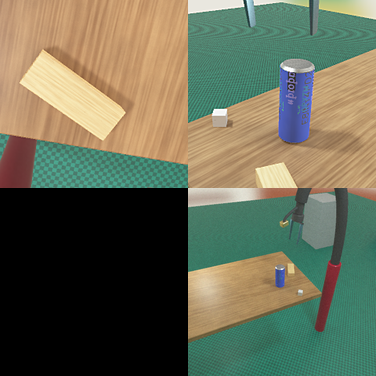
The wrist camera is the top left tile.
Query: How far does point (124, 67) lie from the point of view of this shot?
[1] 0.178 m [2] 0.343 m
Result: 2
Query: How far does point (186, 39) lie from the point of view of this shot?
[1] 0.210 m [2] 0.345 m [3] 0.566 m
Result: 2
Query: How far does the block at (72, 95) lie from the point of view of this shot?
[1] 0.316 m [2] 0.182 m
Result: 1
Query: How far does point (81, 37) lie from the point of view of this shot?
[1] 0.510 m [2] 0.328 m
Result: 2
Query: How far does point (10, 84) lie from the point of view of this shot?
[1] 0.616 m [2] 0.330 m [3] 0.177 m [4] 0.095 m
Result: 2
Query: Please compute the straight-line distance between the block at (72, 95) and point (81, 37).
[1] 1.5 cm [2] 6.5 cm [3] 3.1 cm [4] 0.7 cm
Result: 2
